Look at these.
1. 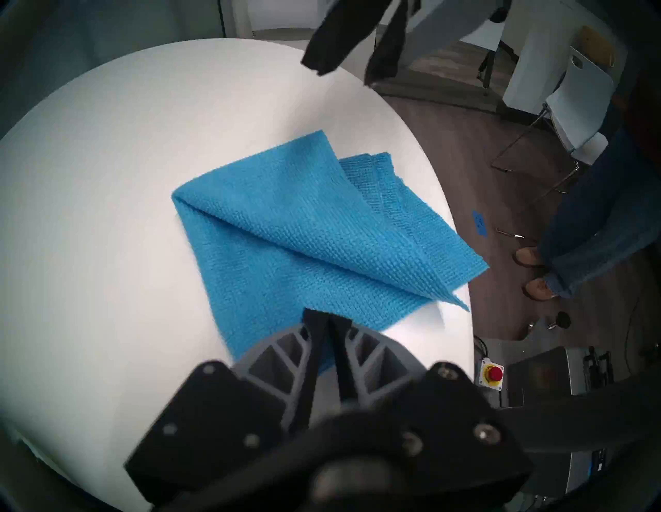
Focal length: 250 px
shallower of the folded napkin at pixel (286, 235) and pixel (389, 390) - pixel (389, 390)
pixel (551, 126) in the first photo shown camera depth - 60 in
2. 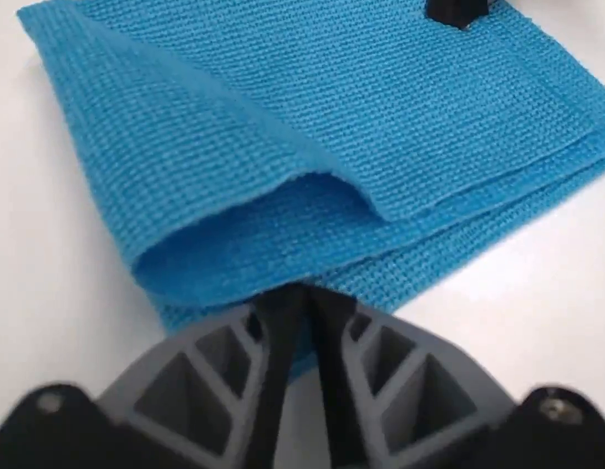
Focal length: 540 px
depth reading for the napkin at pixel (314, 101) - 6 in
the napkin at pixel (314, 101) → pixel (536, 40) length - 3 in
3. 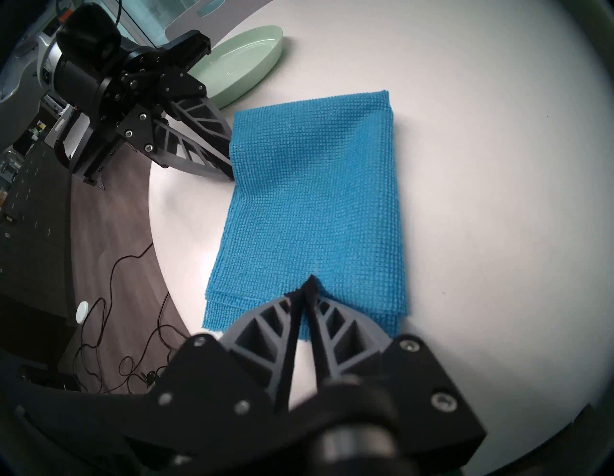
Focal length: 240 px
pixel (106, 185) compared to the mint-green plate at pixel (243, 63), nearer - the mint-green plate at pixel (243, 63)
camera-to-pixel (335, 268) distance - 5 in
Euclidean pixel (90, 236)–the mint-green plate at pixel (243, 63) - 97 in
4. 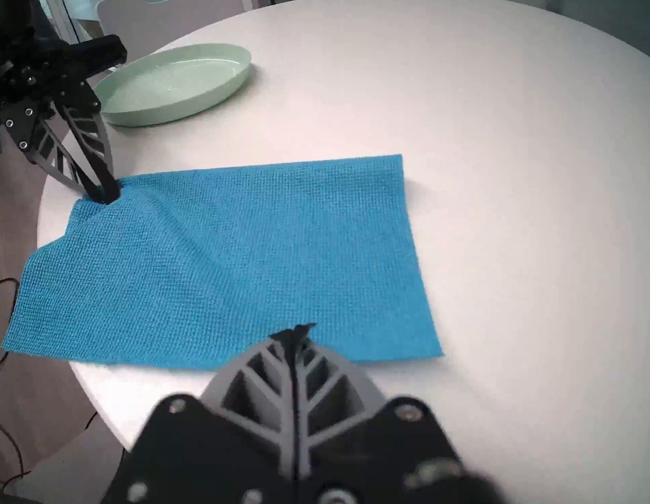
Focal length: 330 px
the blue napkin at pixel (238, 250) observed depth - 7 in
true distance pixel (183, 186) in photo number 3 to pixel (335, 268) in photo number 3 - 7 in
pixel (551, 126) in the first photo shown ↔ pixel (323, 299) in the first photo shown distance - 94 in
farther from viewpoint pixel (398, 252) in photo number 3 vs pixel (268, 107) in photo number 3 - pixel (268, 107) in photo number 3
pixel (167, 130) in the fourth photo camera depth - 11 in
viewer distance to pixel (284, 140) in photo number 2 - 5 in
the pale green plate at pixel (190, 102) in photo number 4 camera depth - 11 in
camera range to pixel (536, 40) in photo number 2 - 6 in
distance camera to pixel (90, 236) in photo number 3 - 73 in
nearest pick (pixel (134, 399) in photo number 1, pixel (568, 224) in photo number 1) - pixel (134, 399) in photo number 1
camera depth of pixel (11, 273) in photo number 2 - 5 in
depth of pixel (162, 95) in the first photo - 10 in
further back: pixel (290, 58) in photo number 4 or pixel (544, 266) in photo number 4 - pixel (290, 58) in photo number 4
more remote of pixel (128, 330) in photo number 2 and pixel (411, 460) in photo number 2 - pixel (128, 330) in photo number 2
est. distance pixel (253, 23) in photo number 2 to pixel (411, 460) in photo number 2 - 5 in
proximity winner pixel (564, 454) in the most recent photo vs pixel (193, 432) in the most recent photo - pixel (193, 432) in the most recent photo
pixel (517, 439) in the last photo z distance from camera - 5 in
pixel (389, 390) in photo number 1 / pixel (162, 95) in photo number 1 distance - 15 in
